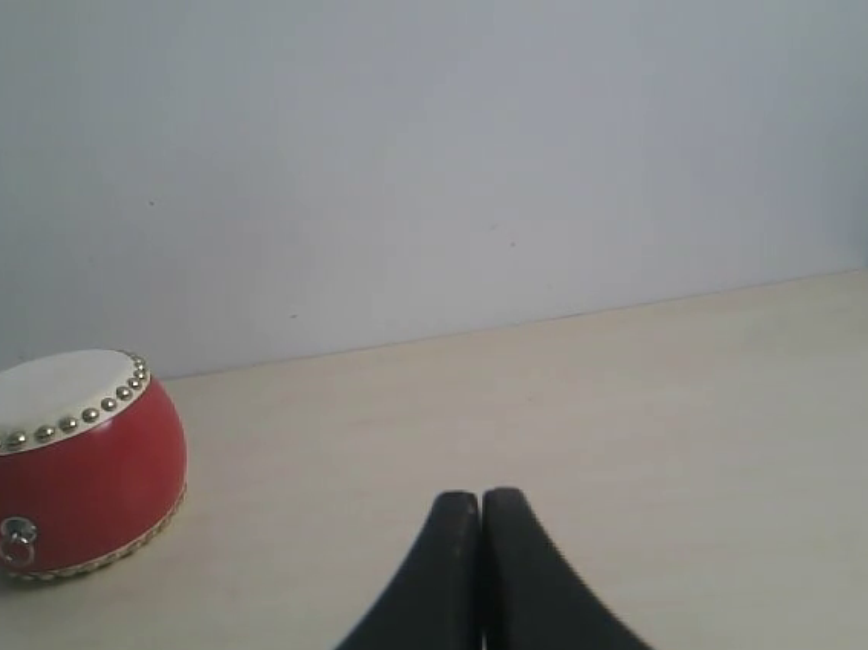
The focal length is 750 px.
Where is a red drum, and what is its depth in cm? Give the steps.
Pixel: (83, 459)
Edges: (82, 352), (82, 571)
Size in the image = 571 - 352 = 219 px
Actual size ≈ 13.6 cm
Depth = focal length × actual size / size in the image = 750 × 13.6 / 219 = 46.6 cm
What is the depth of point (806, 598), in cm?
37.5
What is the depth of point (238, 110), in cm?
58.7
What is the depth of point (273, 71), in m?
0.58
